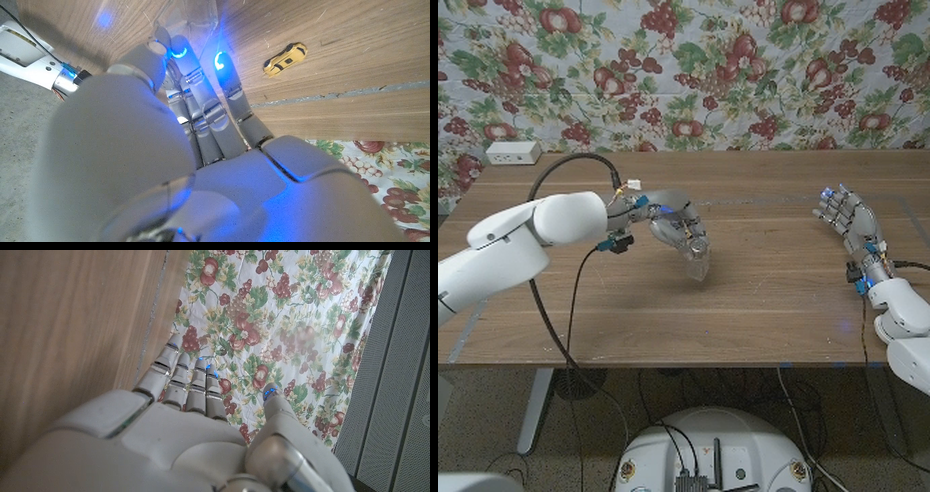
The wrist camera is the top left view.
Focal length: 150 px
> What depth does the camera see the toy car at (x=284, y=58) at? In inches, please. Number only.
10
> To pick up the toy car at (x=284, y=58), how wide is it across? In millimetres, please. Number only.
27
